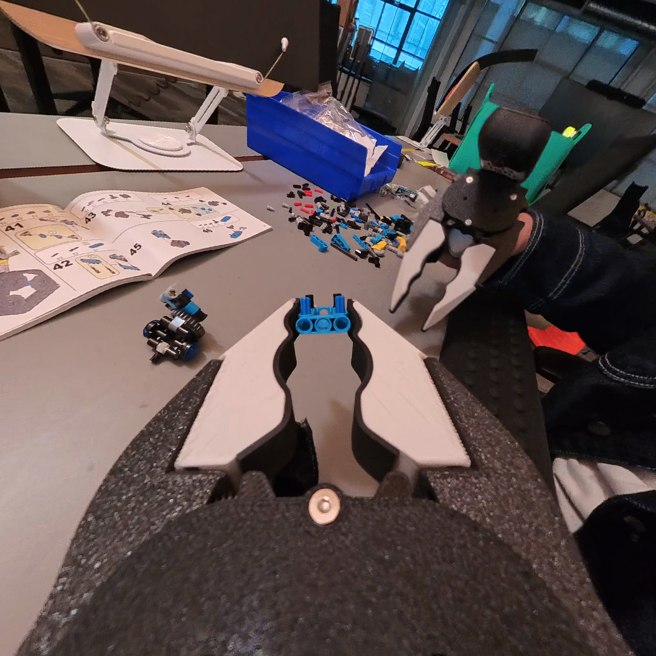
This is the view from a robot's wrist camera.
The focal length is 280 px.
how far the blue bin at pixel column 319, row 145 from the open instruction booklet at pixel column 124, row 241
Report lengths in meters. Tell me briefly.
I'd say 0.404 meters.

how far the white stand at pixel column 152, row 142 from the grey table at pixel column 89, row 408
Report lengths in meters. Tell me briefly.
I'd say 0.449 meters.

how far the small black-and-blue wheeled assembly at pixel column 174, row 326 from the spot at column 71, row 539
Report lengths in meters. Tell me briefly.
I'd say 0.125 meters.

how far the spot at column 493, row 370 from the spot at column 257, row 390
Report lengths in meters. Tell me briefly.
I'd say 0.282 meters.

